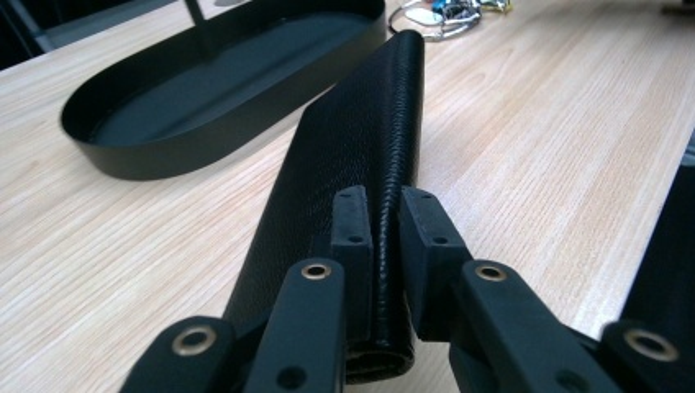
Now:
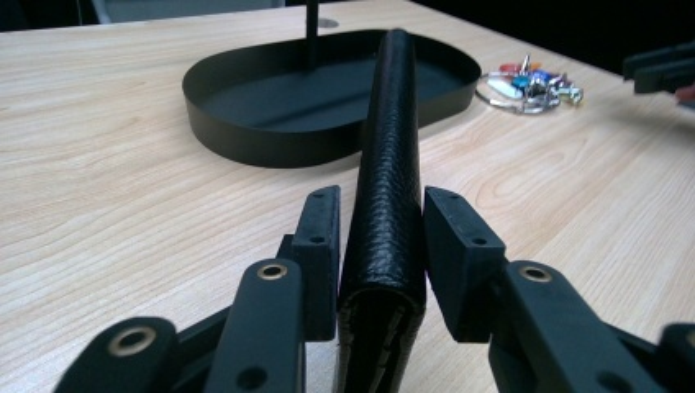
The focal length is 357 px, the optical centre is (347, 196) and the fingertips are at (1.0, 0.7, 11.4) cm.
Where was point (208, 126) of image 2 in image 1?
[102, 155]
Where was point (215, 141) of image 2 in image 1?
[110, 167]
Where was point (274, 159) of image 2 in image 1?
[174, 166]
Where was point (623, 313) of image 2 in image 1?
[534, 239]
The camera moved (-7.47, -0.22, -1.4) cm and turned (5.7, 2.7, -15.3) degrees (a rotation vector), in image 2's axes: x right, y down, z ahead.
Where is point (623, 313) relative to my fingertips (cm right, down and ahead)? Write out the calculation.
In image 1: (534, 239)
Lens distortion: small
Without the rotation = (534, 239) rotated by (-5.7, -2.7, 15.3) degrees = (495, 320)
Parallax in x = 495 − 623 = -128 px
Pixels from centre = 495 − 347 = 148 px
Depth = (focal length × move right − pixels from centre × move ahead) / parallax = (357 × (-7.47) − 148 × (-1.4)) / (-128) = (-2666.79 − (-207.2)) / (-128) = -2459.59 / (-128) = 19.2 cm
Right of the camera ≈ 15.0 cm
Down from the camera ≈ 6.4 cm
Offset = (right, down, depth) − fingertips = (15.0, 6.4, 19.2) − (1.0, 0.7, 11.4) = (14.0, 5.7, 7.8) cm
Between the fingers? no
